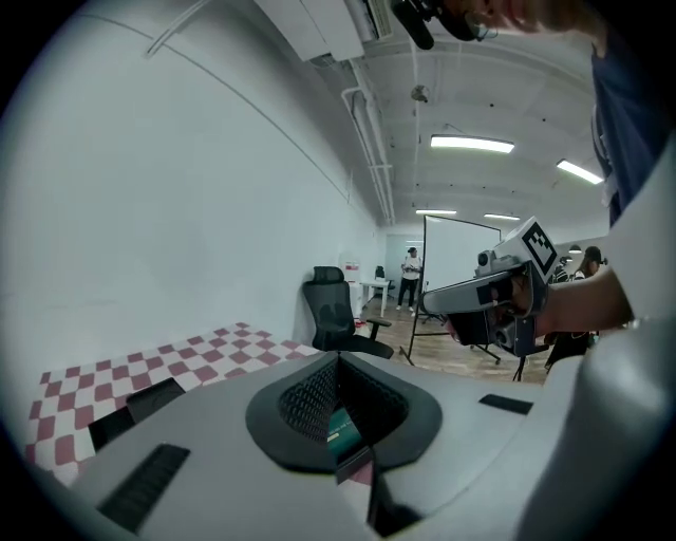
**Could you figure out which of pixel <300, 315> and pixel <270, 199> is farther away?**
In terms of distance to the camera, between pixel <300, 315> and pixel <270, 199> the larger belongs to pixel <300, 315>.

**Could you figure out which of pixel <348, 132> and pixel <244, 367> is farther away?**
In terms of distance to the camera, between pixel <348, 132> and pixel <244, 367> the larger belongs to pixel <348, 132>.

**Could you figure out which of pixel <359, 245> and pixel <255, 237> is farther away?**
In terms of distance to the camera, between pixel <359, 245> and pixel <255, 237> the larger belongs to pixel <359, 245>.

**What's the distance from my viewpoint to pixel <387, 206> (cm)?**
The camera is separated from pixel <387, 206> by 393 cm.

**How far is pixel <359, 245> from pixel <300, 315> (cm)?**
The straight-line distance between pixel <359, 245> and pixel <300, 315> is 207 cm.

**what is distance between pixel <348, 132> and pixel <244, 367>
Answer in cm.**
Pixel <348, 132> and pixel <244, 367> are 331 cm apart.

